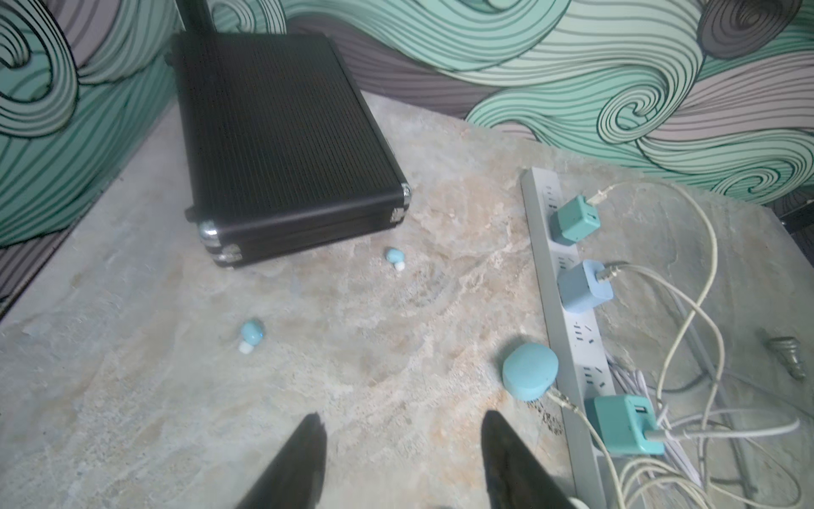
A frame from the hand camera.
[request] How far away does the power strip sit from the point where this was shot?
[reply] 313 millimetres from the camera.
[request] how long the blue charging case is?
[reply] About 61 millimetres, I think.
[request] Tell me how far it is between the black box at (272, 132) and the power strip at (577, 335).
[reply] Best guess: 398 millimetres.
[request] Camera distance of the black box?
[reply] I'd say 318 millimetres.
